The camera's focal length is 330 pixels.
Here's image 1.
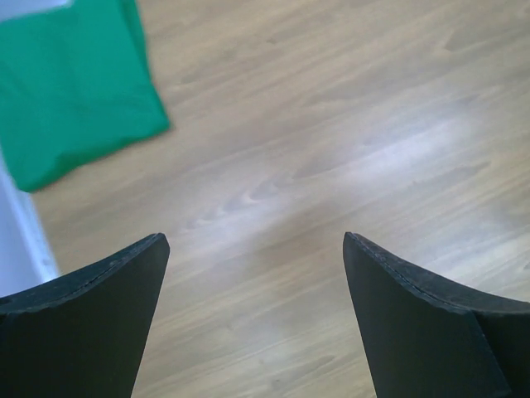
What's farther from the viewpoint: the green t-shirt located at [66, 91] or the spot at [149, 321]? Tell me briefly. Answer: The green t-shirt located at [66, 91] is farther.
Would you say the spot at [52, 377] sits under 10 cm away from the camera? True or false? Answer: true
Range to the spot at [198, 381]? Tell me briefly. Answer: 38.0 cm from the camera.
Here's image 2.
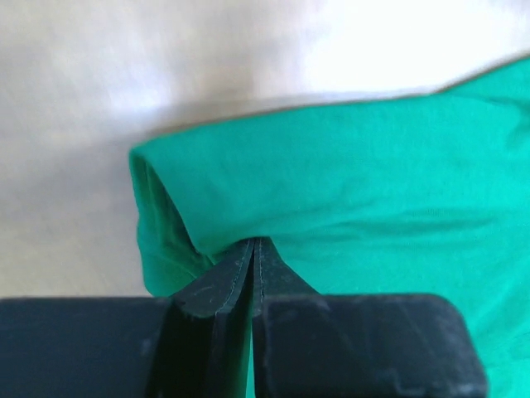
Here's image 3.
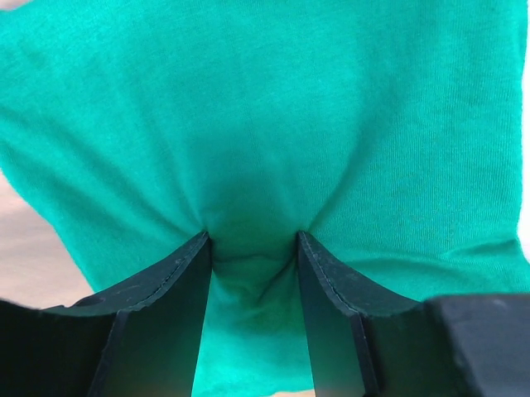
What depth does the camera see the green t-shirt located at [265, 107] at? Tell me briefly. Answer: Somewhere near 14.1 cm.
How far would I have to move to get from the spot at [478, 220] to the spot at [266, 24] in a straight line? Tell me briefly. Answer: They're about 12.6 cm apart.
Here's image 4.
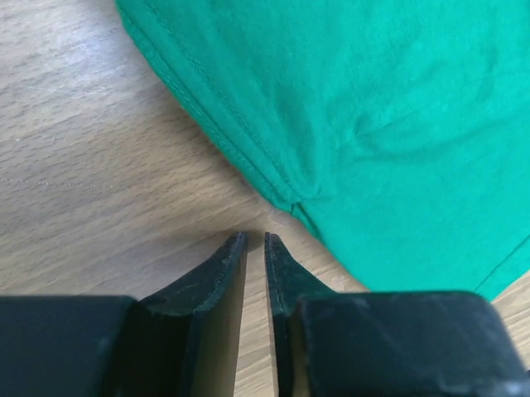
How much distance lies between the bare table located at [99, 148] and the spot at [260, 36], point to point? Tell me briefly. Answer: It comes to 7.1 cm.
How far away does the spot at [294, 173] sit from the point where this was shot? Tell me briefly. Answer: It's about 13.6 cm away.
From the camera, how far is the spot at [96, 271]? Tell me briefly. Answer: About 14.0 cm.
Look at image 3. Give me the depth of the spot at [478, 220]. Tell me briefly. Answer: That's 14.4 cm.
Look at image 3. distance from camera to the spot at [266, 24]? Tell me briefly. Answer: Around 13.2 cm.
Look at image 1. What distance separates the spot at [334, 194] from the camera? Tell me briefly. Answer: Around 38.8 cm.
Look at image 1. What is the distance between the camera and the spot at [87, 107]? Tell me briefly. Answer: 39.8 cm or so.
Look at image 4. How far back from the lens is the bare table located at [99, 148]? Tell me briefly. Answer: Close to 11.9 cm.
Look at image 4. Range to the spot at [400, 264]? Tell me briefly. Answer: I'd say 18.4 cm.
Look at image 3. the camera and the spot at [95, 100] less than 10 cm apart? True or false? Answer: false
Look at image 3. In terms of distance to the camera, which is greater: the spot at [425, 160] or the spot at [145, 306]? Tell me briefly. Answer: The spot at [425, 160] is more distant.
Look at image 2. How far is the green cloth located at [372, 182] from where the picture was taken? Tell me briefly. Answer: 15.1 cm, roughly.
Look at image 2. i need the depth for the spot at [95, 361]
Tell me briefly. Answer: That's 3.0 cm.
